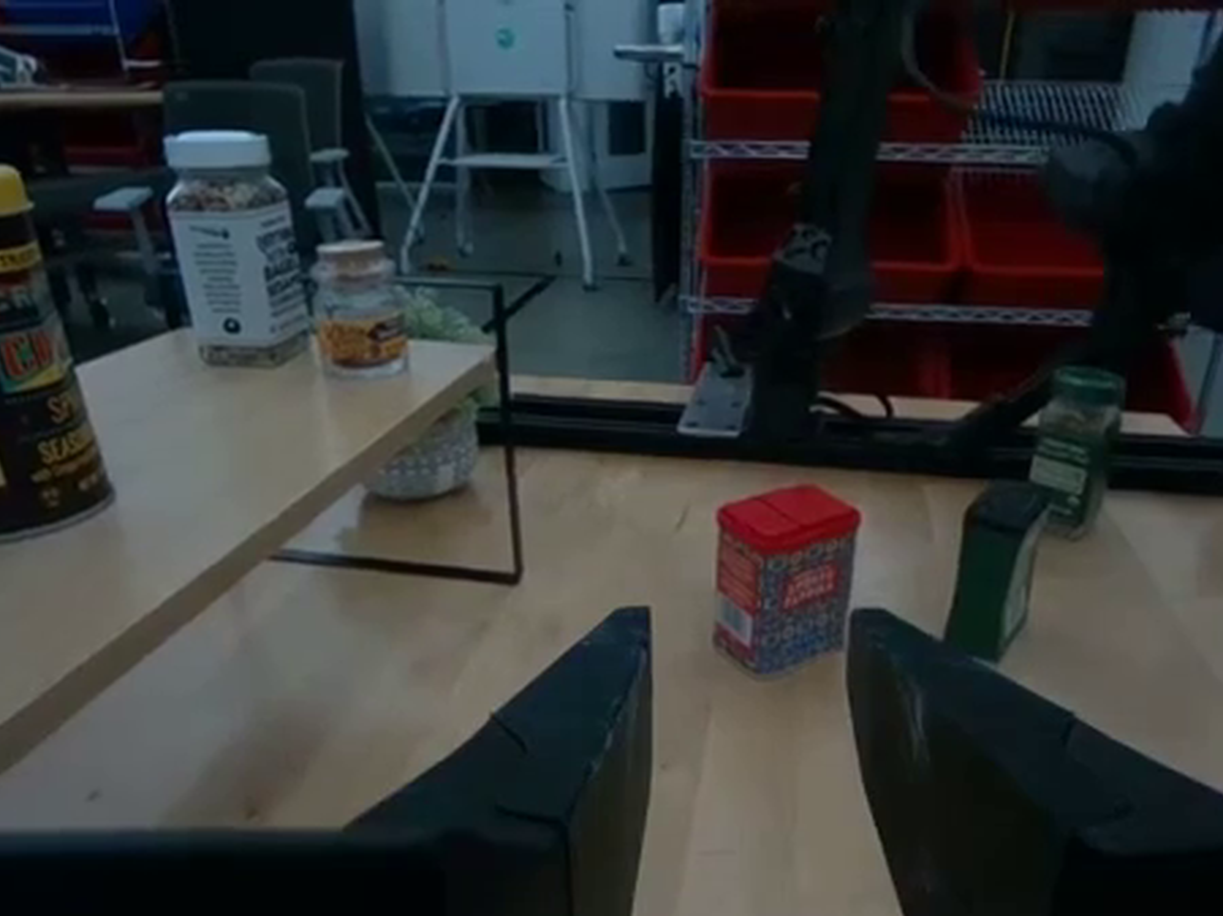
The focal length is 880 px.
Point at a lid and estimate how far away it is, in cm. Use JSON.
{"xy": [213, 148], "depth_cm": 40.2}
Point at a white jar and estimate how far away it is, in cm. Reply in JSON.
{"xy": [229, 218], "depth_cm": 40.6}
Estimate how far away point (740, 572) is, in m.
0.440
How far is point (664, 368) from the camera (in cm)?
326.5
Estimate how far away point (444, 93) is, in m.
4.825
